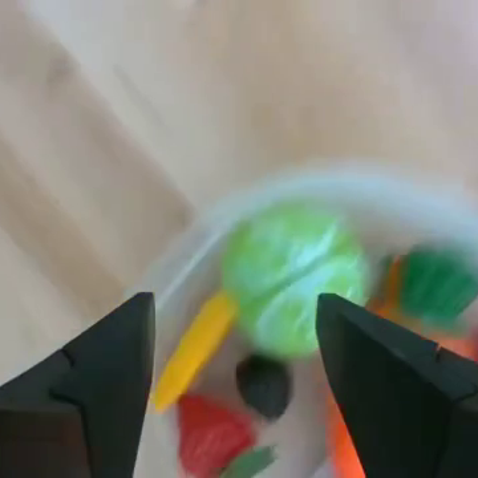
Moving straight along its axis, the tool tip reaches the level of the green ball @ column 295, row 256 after 4 cm.
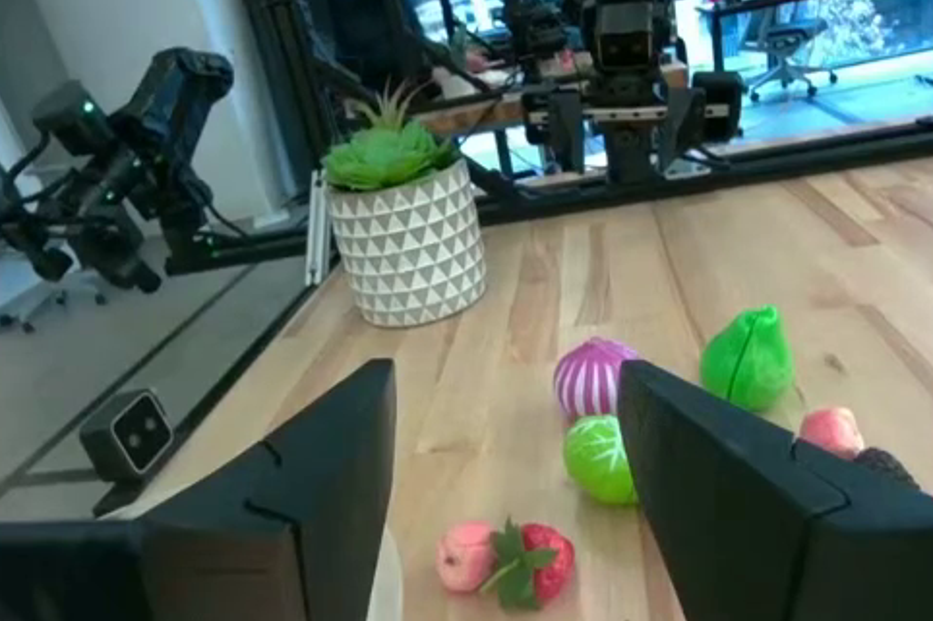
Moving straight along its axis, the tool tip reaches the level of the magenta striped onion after 24 cm.
